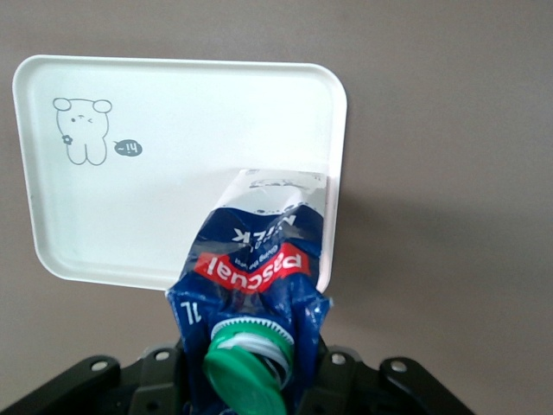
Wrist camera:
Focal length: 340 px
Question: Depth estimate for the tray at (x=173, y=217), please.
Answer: approximately 33.2 centimeters

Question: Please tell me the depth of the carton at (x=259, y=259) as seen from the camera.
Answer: approximately 14.5 centimeters

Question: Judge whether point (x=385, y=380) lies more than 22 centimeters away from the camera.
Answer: no

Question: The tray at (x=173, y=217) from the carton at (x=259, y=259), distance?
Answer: approximately 21.0 centimeters

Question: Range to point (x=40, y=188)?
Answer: approximately 34.1 centimeters

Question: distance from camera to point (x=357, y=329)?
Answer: approximately 33.8 centimeters

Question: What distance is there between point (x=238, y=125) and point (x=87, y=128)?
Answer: approximately 15.0 centimeters

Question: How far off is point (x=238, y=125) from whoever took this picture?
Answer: approximately 30.3 centimeters

